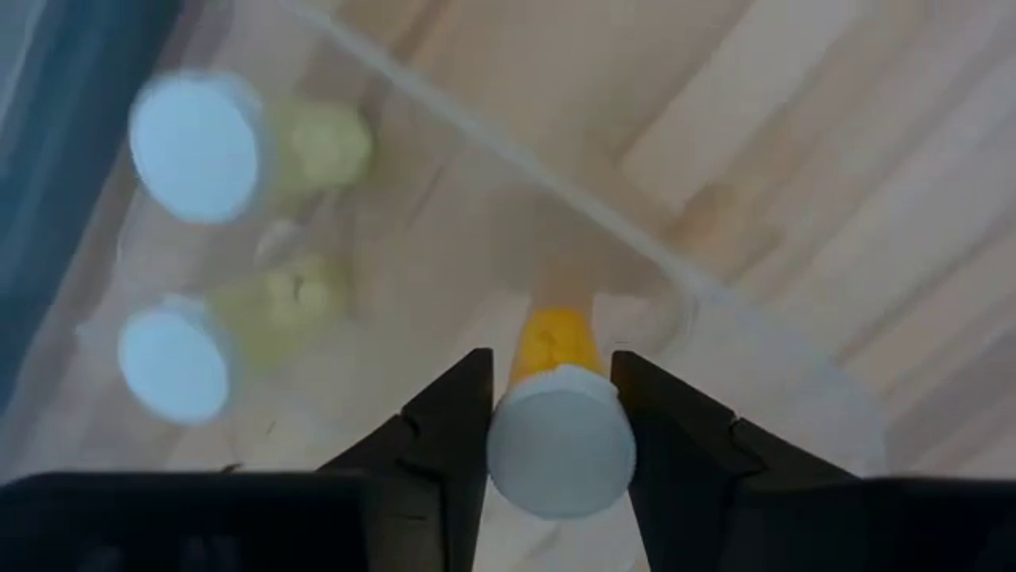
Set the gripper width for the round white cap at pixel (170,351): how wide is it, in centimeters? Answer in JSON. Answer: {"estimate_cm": 2.1}
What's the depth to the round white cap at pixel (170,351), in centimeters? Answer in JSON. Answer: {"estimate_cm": 10.0}
